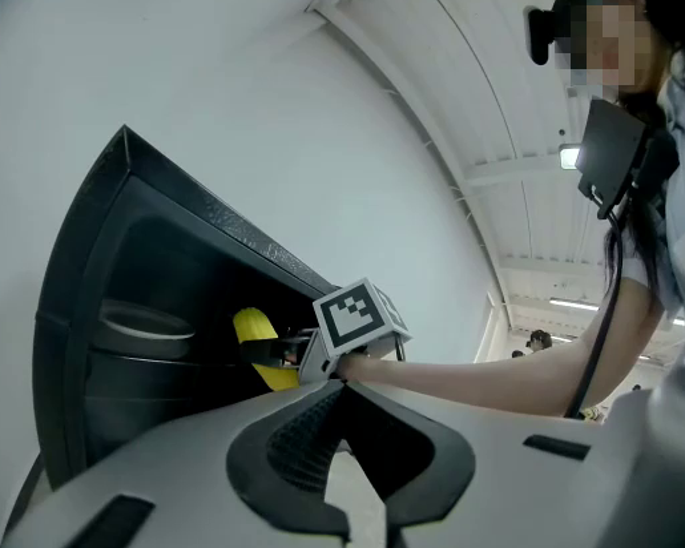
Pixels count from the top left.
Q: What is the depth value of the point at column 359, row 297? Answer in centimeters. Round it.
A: 20 centimeters or so.
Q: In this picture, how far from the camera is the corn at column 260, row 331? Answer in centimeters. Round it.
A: Maybe 25 centimeters.
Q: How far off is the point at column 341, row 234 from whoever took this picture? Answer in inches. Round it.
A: It's roughly 43 inches from the lens.
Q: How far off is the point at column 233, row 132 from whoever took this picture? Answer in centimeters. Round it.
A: It's 71 centimeters away.
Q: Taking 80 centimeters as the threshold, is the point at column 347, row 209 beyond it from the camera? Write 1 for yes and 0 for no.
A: 1
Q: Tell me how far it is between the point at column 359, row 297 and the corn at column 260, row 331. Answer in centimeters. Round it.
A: 15 centimeters or so.
